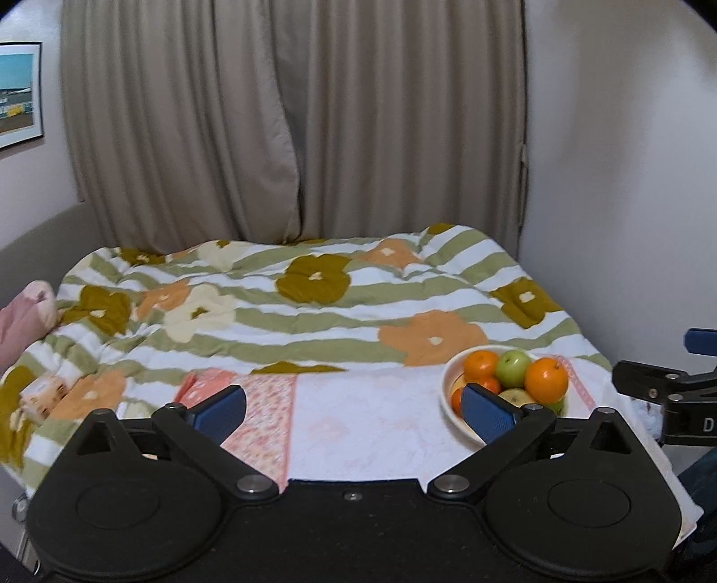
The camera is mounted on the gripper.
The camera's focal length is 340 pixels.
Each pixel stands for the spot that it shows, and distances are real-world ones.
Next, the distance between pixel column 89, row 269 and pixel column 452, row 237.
146 centimeters
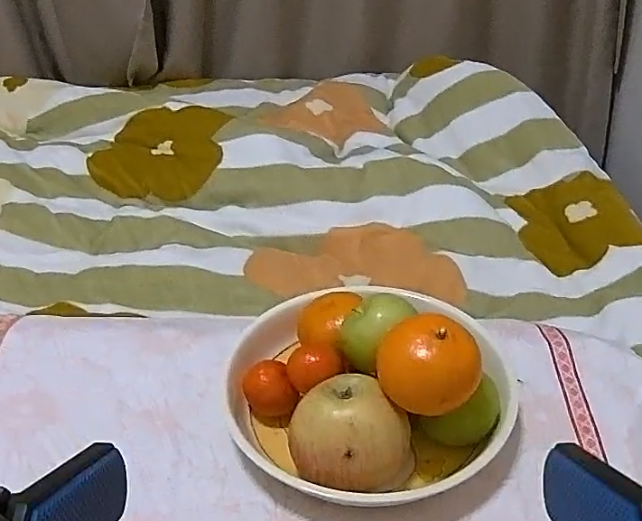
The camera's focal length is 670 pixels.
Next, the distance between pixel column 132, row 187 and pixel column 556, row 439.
84 centimeters
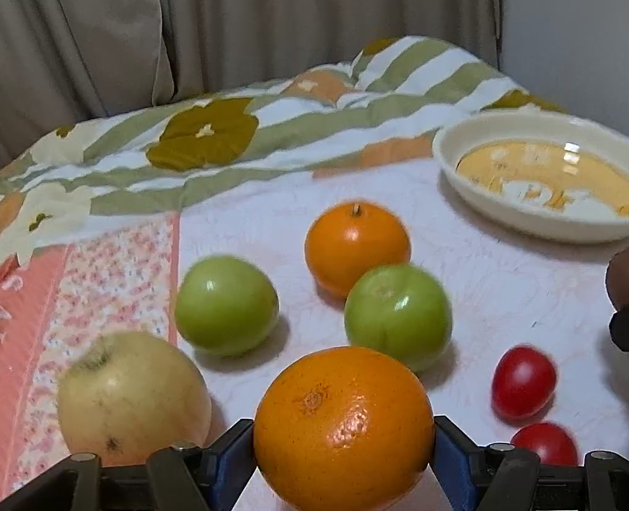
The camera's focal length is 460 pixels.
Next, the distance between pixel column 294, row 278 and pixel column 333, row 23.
126 centimeters
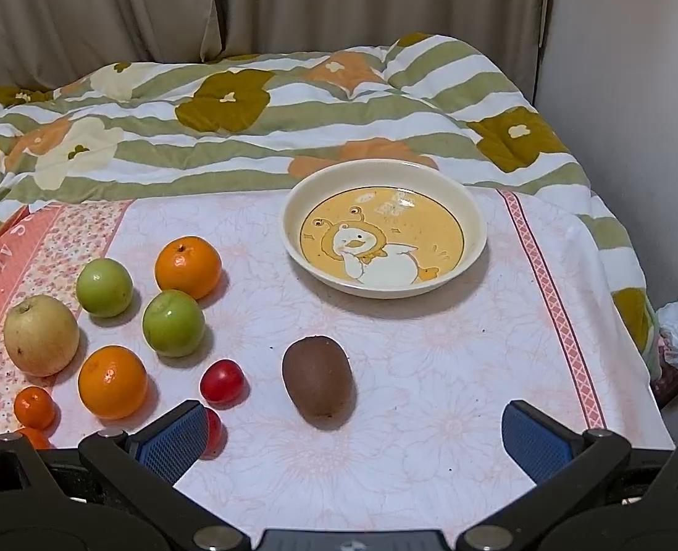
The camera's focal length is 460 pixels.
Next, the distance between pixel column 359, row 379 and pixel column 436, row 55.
105 centimeters
